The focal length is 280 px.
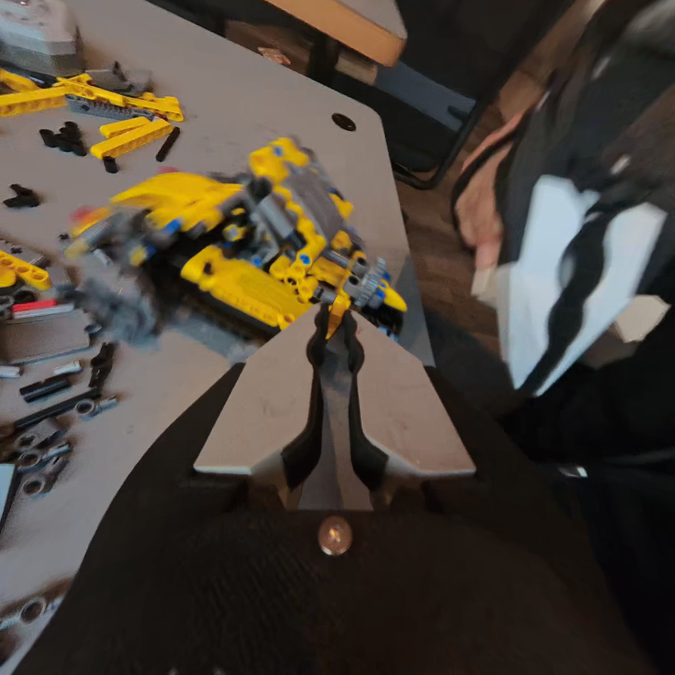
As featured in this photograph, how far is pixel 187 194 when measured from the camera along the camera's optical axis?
0.478 feet

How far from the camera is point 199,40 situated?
32.0cm

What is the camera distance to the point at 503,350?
0.137 meters

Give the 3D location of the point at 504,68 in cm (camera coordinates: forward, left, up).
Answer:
(76.8, -45.2, 73.0)

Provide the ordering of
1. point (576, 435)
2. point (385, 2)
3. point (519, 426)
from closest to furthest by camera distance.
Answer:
point (576, 435), point (519, 426), point (385, 2)

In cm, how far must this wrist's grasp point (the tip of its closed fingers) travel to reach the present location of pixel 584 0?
657.5

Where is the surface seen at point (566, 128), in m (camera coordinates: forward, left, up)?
(0.117, -0.094, 0.086)

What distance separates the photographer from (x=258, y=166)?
14.1cm

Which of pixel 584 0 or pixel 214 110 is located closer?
pixel 214 110

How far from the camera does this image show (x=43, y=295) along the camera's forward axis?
6.01 inches

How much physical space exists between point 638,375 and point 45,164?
46.6 cm

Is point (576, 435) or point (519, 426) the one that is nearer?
point (576, 435)

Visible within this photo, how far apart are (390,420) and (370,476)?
0.015 m

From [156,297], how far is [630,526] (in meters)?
0.350

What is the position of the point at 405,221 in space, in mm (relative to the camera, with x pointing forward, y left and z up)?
(1400, -336, 574)

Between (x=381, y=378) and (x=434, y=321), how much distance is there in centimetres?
33.2

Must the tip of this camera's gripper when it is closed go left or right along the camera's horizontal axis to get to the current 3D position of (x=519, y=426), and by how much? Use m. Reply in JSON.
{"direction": "right", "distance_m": 0.200}

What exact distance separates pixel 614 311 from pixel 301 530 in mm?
160

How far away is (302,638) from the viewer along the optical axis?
3.9 cm

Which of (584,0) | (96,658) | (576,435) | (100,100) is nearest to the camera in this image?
(96,658)

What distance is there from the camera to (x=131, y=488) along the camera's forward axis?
0.060 m

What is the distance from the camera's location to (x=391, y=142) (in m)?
0.937

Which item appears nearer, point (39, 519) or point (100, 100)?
point (39, 519)

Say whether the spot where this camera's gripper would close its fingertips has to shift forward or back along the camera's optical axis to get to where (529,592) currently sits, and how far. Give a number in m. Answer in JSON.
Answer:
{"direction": "back", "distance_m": 0.109}

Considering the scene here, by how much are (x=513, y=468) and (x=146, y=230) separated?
0.547 feet

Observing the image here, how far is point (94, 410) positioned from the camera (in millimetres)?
136

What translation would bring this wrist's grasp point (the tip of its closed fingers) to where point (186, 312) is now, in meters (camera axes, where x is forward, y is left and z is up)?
(0.026, 0.094, 0.001)
